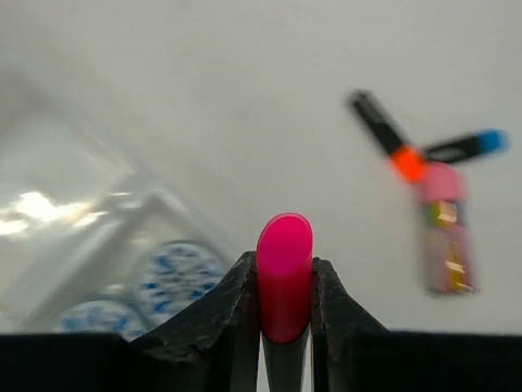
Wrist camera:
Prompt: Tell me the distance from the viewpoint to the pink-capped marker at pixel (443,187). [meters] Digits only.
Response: 0.42

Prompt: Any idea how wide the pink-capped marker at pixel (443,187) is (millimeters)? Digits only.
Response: 37

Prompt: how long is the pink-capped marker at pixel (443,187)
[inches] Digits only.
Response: 5

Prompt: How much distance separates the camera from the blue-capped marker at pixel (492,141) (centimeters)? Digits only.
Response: 47

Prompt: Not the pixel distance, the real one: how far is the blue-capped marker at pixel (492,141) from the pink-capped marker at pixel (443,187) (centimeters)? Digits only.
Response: 11

